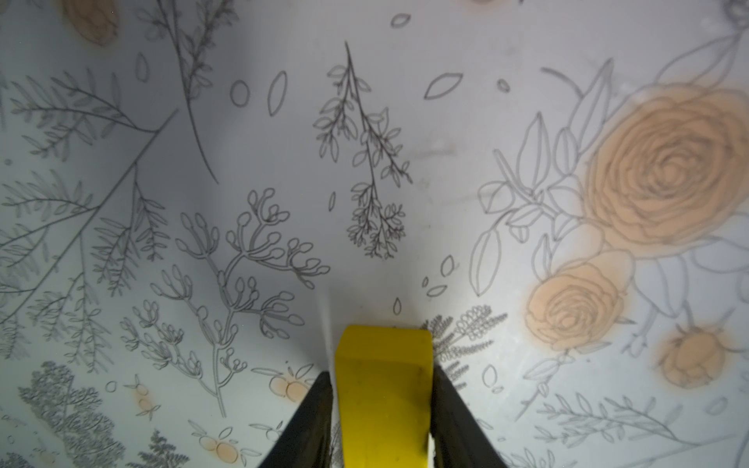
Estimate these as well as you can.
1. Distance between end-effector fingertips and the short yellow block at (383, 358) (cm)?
2.1 cm.
